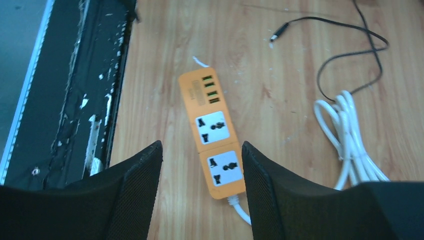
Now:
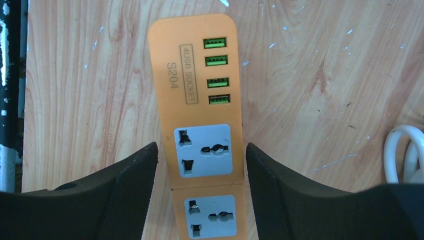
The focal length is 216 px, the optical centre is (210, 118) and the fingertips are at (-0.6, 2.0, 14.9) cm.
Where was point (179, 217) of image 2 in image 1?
[205, 171]
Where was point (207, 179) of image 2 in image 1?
[217, 142]
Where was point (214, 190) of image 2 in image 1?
[222, 149]
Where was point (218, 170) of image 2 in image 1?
[222, 136]
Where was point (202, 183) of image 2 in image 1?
[215, 145]
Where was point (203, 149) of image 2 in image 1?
[212, 126]
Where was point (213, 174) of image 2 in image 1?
[219, 139]
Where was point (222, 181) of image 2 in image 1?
[225, 142]
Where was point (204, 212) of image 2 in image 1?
[219, 165]
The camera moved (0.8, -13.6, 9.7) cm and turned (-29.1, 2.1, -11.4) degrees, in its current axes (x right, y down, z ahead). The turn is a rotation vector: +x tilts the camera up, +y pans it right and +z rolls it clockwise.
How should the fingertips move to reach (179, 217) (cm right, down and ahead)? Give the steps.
Same point in image 1: (205, 171)
Lens distortion: small
With the camera's turn undone = (205, 171) rotated by (29.1, -2.1, 11.4) degrees = (198, 57)
Shift in y = 57 − 217 = -160 px
Pixels from centre = 57 − 118 = -61 px
Depth = (focal length × move down − pixels from centre × move ahead) / shift = (216 × (-13.6) − (-61) × 9.7) / (-160) = (-2937.6 − (-591.7)) / (-160) = -2345.9 / (-160) = 14.7 cm
Right of the camera = (x − centre x) × depth / focal length = (179 − 210) × 14.7 / 216 = -2.1 cm
Down from the camera = (y − centre y) × depth / focal length = (217 − 118) × 14.7 / 216 = 6.7 cm
Offset = (right, down, depth) − fingertips = (-2.1, 6.7, 14.7) − (-0.6, 2.0, 14.9) = (-1.5, 4.7, -0.2) cm
Would the fingertips close on that exact spot? no
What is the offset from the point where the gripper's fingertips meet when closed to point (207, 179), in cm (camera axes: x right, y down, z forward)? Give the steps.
Same point in image 1: (217, 142)
Lens distortion: small
With the camera's turn undone = (217, 142) rotated by (29.1, -2.1, 11.4) degrees = (216, 28)
Shift in y = 28 − 179 = -151 px
Pixels from centre = 28 − 118 = -90 px
Depth = (focal length × move down − pixels from centre × move ahead) / shift = (216 × (-13.6) − (-90) × 9.7) / (-151) = (-2937.6 − (-873)) / (-151) = -2064.6 / (-151) = 13.7 cm
Right of the camera = (x − centre x) × depth / focal length = (207 − 210) × 13.7 / 216 = -0.2 cm
Down from the camera = (y − centre y) × depth / focal length = (179 − 118) × 13.7 / 216 = 3.9 cm
Offset = (right, down, depth) − fingertips = (-0.2, 3.9, 13.7) − (-0.6, 2.0, 14.9) = (0.4, 1.9, -1.2) cm
Would the fingertips close on that exact spot? yes
